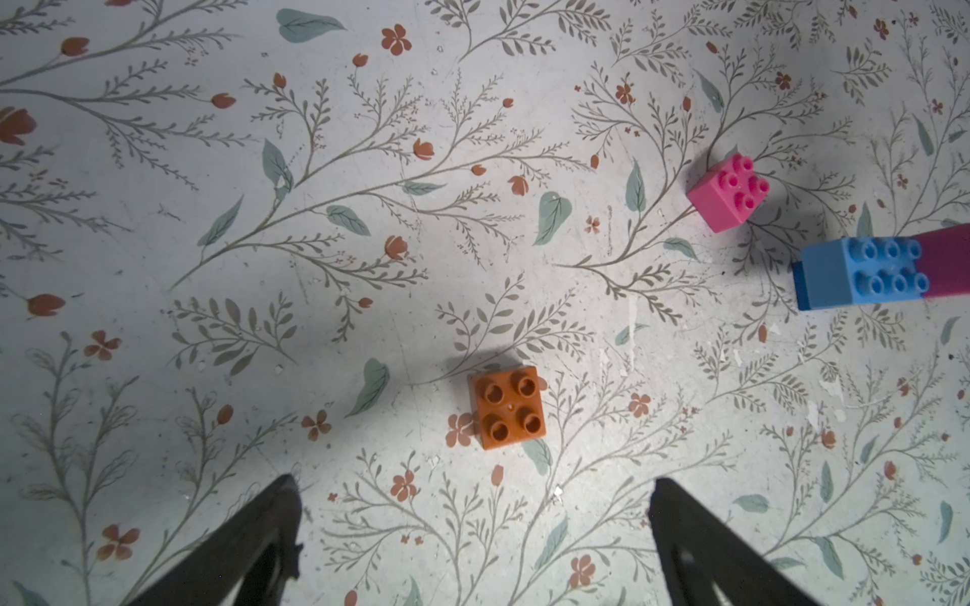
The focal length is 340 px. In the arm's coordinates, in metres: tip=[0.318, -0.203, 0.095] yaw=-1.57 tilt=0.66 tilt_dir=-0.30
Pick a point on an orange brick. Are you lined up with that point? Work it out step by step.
Orange brick: pixel (507, 407)
Where the gripper would land if it went straight down: (450, 436)
Gap right in the picture ≈ 0.024 m
Gap up in the picture ≈ 0.015 m
Picture right, in the arm's axes = (cos(yaw), sin(yaw)) = (cos(-1.57), sin(-1.57)) = (0.001, -1.000)
Picture up, in the arm's axes = (-sin(yaw), cos(yaw)) = (1.000, 0.001)
Move = gap right × picture right + gap up × picture up = 0.024 × (0.001, -1.000) + 0.015 × (1.000, 0.001) = (0.015, -0.024) m
Goal = tip + move = (0.318, -0.203) + (0.015, -0.024) = (0.333, -0.227) m
Distance to move = √(0.015² + (-0.024)²) = 0.028 m
Lined up (within 0.02 m)? 0.028 ≥ 0.02, so no
